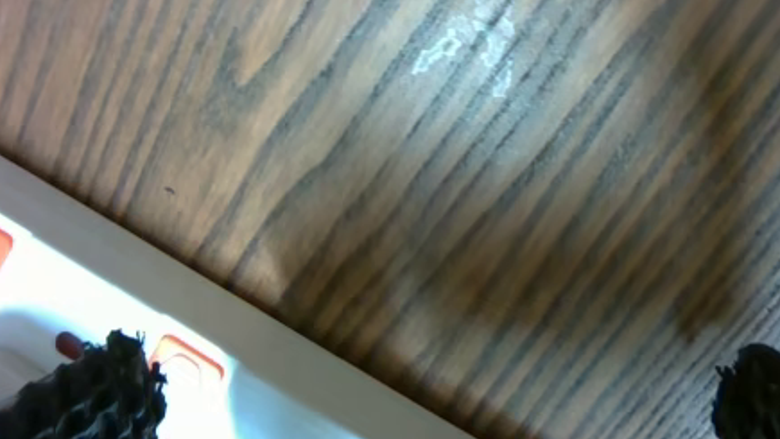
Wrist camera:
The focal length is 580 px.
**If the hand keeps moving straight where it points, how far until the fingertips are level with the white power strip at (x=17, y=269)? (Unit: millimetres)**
27 millimetres

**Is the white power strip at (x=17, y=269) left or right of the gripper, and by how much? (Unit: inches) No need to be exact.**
left 4 inches

